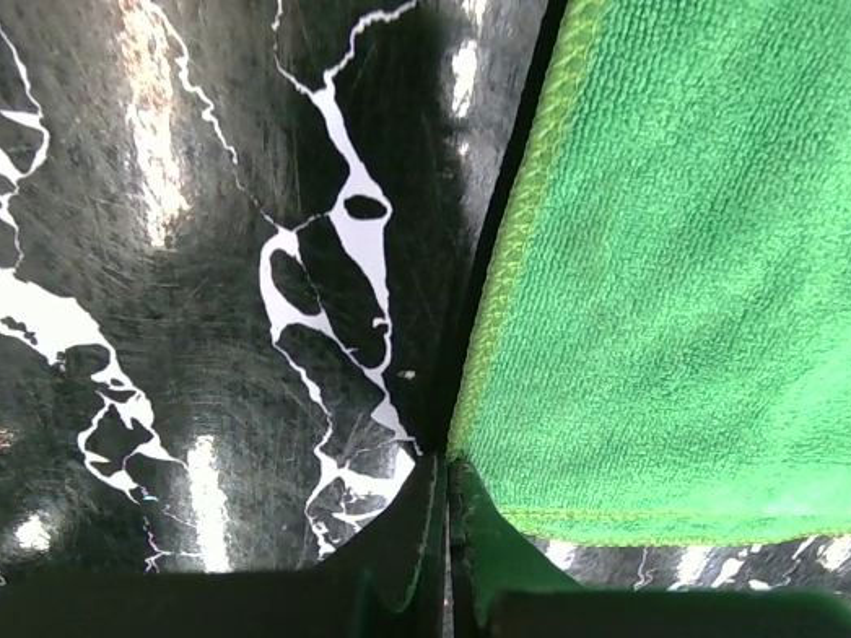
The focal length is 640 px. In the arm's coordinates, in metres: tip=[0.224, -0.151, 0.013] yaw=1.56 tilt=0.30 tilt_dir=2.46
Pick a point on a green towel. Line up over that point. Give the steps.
Green towel: at (733, 261)
Spot straight below the gripper: (447, 470)
Offset right in the image ≈ 0.056 m
Offset up in the image ≈ 0.052 m
Image right, in the arm's axes = (cos(yaw), sin(yaw)) = (cos(1.56), sin(1.56)) = (0.011, 1.000)
Image up, in the arm's axes = (-sin(yaw), cos(yaw)) = (-1.000, 0.011)
Move = offset right × image right + offset up × image up = 0.056 × (0.011, 1.000) + 0.052 × (-1.000, 0.011) = (-0.051, 0.057) m
New position = tip + move = (0.224, -0.151) + (-0.051, 0.057) = (0.173, -0.094) m
Distance to move = √((-0.051)² + 0.057²) = 0.076 m
Lined up before the move (within 0.02 m)? 0.076 ≥ 0.02, so no
